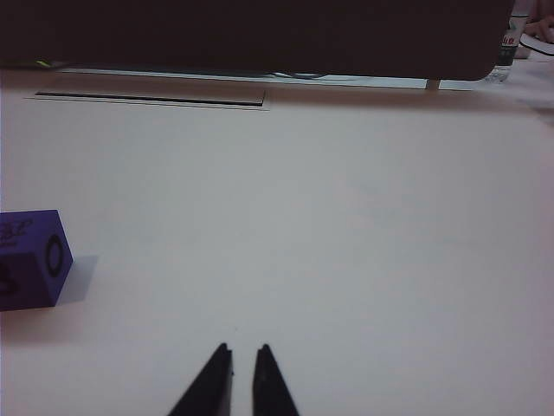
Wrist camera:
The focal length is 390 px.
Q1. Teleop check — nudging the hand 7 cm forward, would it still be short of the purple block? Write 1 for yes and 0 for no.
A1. 1

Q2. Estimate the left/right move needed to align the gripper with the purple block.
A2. 15.4 cm left

